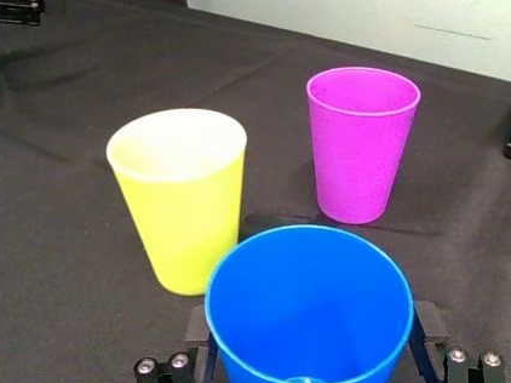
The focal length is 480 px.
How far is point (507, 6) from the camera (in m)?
0.674
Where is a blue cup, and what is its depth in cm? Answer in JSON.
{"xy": [309, 307], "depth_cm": 18.4}
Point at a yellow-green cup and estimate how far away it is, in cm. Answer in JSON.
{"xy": [174, 159], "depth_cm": 24.9}
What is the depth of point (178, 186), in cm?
19.8
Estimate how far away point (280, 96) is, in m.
0.449
